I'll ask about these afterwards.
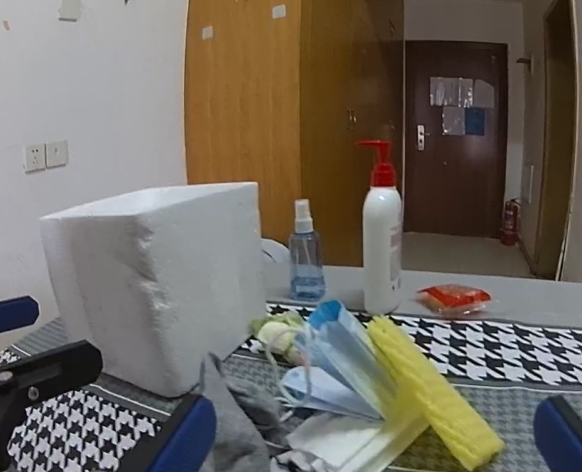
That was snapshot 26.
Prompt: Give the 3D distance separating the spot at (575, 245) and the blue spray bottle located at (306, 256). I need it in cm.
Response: 178.8 cm.

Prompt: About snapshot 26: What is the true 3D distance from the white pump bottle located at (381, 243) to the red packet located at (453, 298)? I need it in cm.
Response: 10.8 cm.

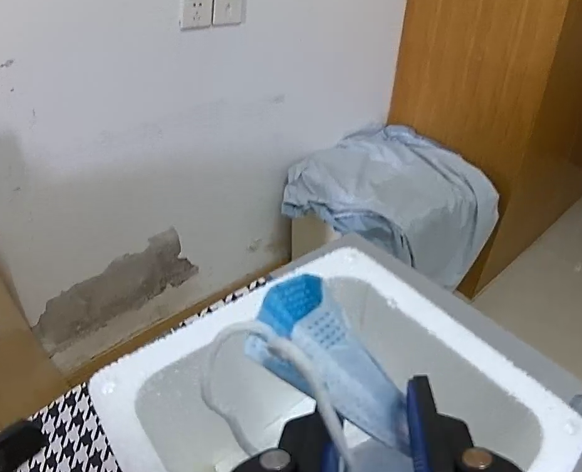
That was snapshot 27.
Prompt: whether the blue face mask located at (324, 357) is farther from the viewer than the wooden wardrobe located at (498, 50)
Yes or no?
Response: No.

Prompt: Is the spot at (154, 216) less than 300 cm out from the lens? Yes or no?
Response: Yes.

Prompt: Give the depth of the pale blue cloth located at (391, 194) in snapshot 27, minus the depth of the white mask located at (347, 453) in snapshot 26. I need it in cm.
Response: 90.8 cm.

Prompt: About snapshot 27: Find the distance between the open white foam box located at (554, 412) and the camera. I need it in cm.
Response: 13.4 cm.

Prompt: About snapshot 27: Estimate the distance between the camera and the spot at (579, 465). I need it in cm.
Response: 23.1 cm.

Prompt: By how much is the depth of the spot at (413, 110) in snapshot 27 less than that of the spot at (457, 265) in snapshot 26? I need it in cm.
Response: 147.3 cm.

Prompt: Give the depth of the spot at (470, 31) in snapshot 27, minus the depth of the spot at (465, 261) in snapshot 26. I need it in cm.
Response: -185.7 cm.

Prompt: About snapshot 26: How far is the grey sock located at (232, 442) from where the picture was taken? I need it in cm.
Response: 20.4 cm.

